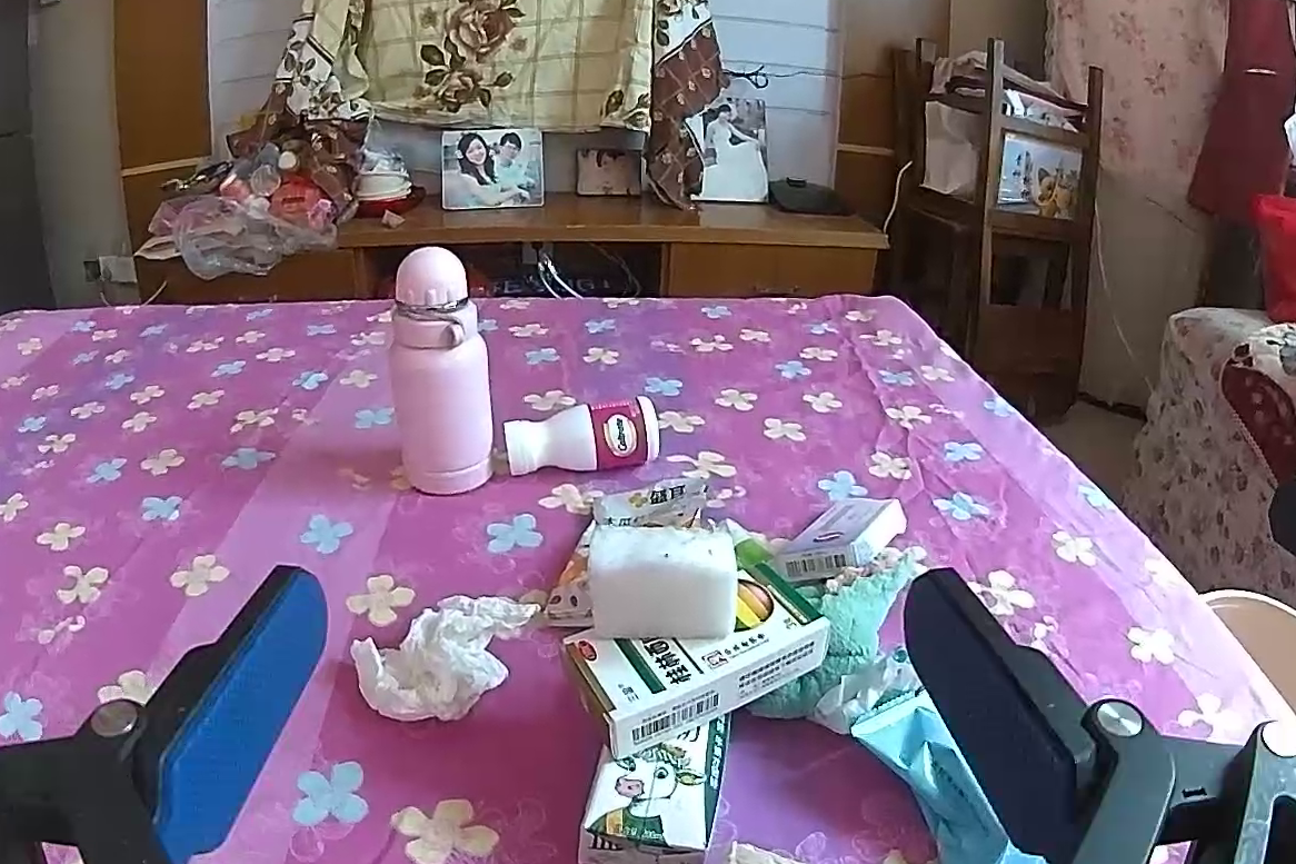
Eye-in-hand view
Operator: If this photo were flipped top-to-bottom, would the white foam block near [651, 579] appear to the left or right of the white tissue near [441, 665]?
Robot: right
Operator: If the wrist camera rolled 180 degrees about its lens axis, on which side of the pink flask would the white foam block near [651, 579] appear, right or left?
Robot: left
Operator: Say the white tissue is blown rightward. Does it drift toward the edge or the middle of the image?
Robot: the middle
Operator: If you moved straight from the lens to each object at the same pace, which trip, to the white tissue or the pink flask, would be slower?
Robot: the pink flask
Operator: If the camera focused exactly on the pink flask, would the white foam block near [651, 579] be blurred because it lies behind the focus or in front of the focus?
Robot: in front of the focus
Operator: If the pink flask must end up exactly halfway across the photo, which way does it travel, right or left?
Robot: right
